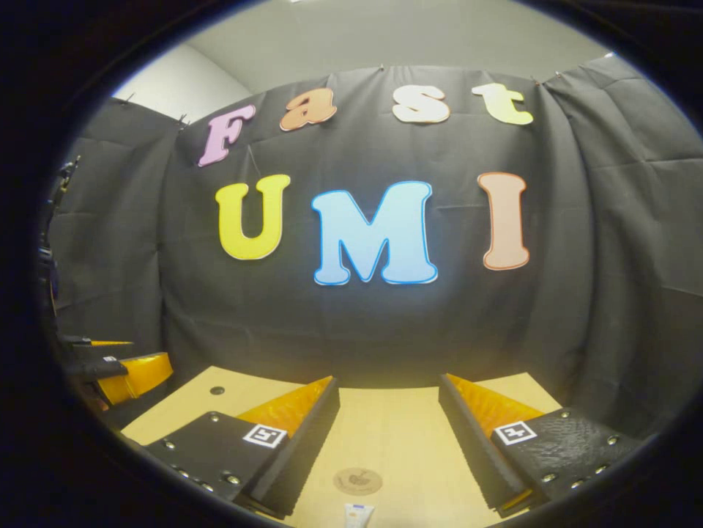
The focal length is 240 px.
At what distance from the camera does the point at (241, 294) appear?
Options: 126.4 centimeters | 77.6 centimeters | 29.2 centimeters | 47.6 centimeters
77.6 centimeters
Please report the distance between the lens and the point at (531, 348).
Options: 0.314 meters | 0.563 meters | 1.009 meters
0.563 meters
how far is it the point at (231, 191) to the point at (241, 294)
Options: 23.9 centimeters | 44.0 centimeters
44.0 centimeters
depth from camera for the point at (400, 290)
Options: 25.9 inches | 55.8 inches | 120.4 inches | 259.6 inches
25.9 inches
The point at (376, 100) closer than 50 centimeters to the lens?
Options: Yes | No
No
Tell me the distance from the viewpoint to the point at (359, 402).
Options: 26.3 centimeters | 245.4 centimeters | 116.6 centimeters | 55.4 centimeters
55.4 centimeters
